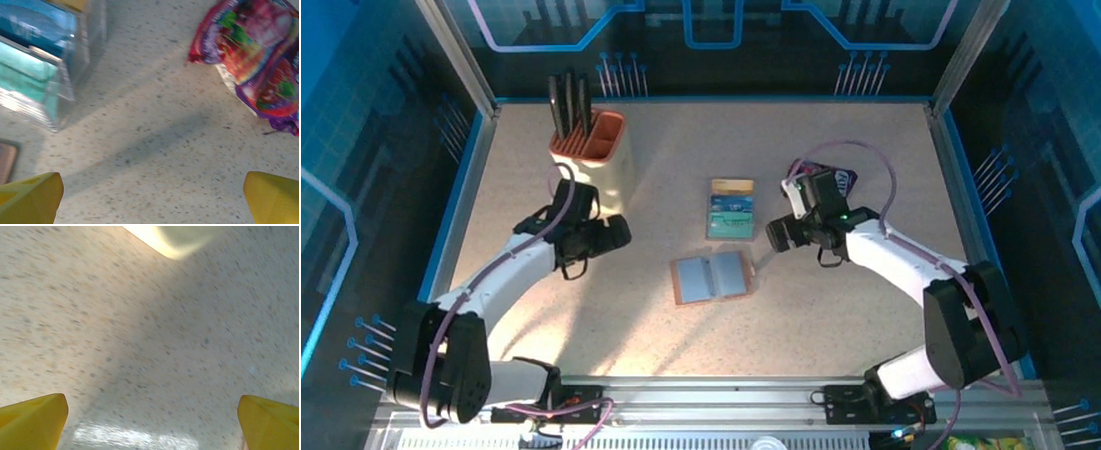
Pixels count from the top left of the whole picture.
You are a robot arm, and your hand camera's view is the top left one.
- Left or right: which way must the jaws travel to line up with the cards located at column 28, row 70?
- left
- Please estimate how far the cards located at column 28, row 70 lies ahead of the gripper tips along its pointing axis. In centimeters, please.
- around 6.4 cm
